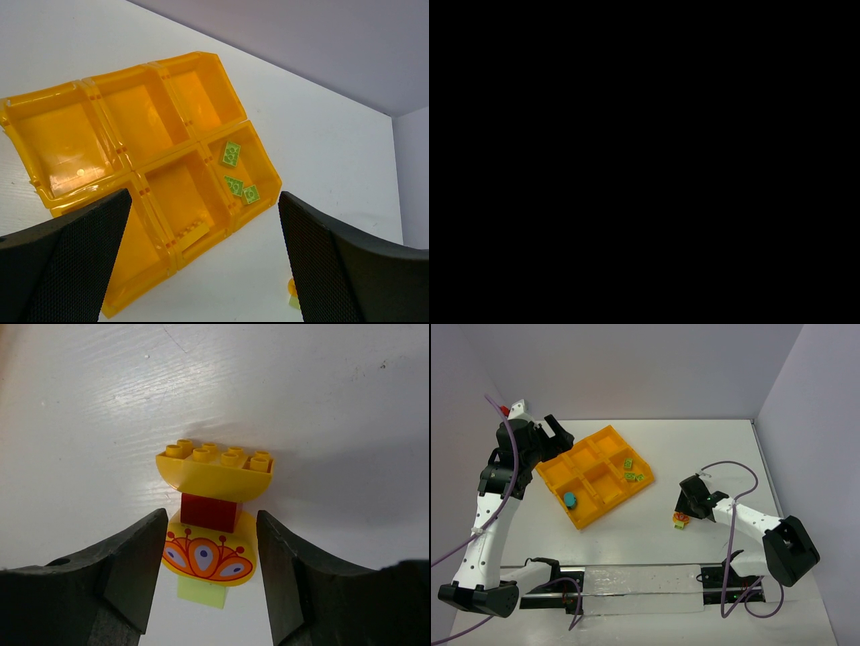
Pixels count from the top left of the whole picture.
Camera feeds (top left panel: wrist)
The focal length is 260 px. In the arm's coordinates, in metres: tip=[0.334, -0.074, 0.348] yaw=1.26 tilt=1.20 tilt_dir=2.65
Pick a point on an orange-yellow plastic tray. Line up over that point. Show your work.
Orange-yellow plastic tray: pixel (40, 101)
Going straight down, the gripper lands at: (125, 222)
Error right in the picture ≈ -0.149 m
Error up in the picture ≈ 0.172 m
Picture right, in the arm's axes = (cos(yaw), sin(yaw)) = (cos(1.26), sin(1.26)) = (0.306, 0.952)
Picture up, in the arm's axes = (-sin(yaw), cos(yaw)) = (-0.952, 0.306)
Move = error right × picture right + error up × picture up = -0.149 × (0.306, 0.952) + 0.172 × (-0.952, 0.306) = (-0.209, -0.089) m
Goal = tip + move = (0.334, -0.074) + (-0.209, -0.089) = (0.125, -0.163) m
Length of the move = √((-0.209)² + (-0.089)²) = 0.227 m
Lined up already (within 0.02 m)? 0.227 ≥ 0.02, so no
